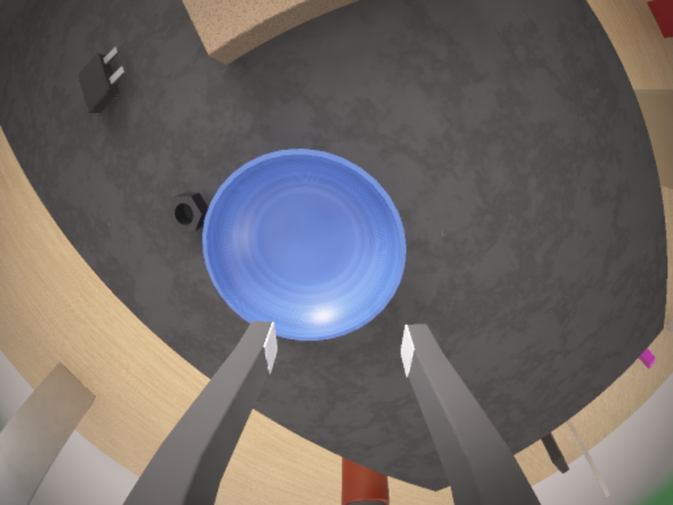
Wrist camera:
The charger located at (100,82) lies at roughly fourteen centimetres from the camera.
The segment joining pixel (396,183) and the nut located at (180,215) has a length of sixteen centimetres.
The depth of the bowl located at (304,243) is twenty centimetres.
